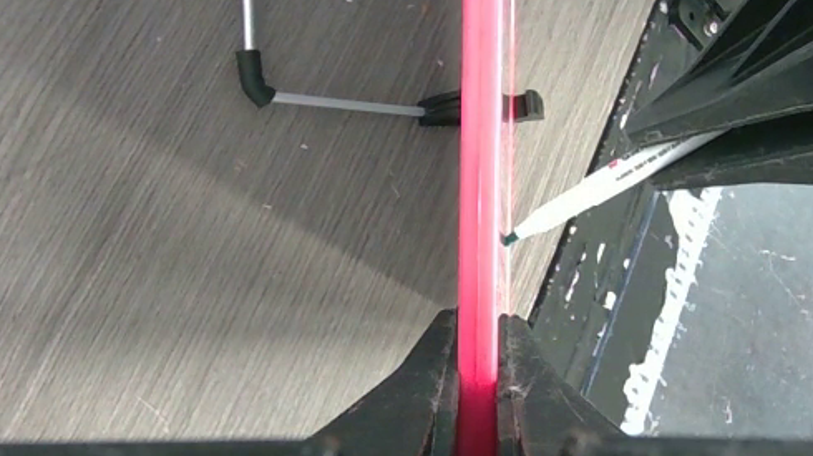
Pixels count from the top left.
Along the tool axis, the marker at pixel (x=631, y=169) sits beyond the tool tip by 8.5 centimeters.
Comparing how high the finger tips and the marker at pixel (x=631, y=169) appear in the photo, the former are lower.
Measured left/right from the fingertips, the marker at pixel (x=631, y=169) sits 4.9 centimeters right.
